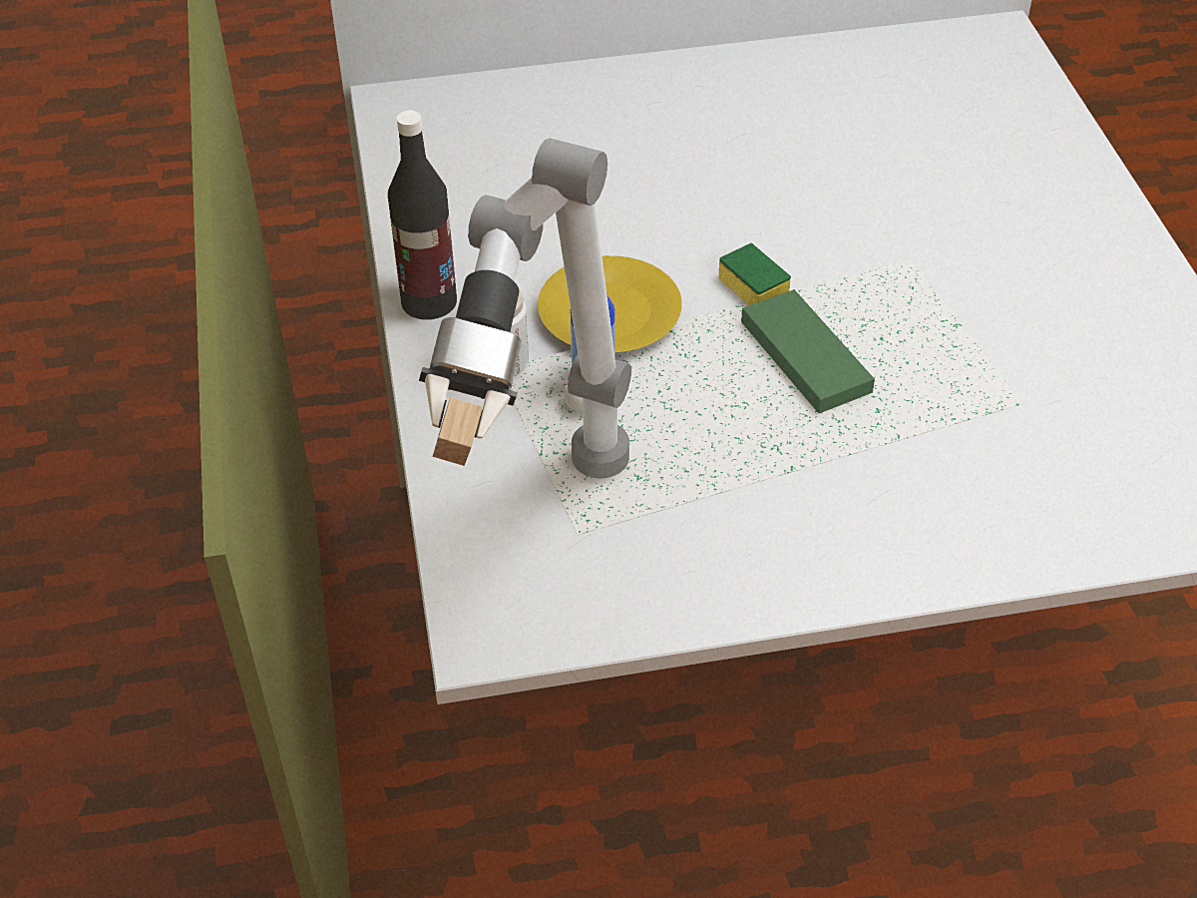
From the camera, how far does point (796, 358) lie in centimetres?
214.0

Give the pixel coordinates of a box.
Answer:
(807, 351)

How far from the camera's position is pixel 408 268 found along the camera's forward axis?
217.7cm

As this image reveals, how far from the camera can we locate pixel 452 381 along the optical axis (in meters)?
1.587

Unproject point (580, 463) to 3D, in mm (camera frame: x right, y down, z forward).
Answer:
(-22, 18, 2027)

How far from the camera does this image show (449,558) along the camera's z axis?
1.954 metres

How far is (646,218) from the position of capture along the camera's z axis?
2.380 metres

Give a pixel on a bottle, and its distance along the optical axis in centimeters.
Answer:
(421, 227), 212.2 centimeters

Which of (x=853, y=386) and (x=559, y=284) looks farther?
(x=559, y=284)

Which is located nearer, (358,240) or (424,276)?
(424,276)

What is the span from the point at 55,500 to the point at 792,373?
69.20 inches

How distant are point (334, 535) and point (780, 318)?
1311mm

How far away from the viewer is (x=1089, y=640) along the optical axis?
3028 millimetres

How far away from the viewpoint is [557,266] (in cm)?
230.9

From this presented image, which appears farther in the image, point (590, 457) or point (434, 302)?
point (434, 302)

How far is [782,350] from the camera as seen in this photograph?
2.150 metres

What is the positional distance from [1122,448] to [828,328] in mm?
399

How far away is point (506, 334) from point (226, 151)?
873 mm

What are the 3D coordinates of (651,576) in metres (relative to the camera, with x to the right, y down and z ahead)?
(0.062, 0.148, 1.933)
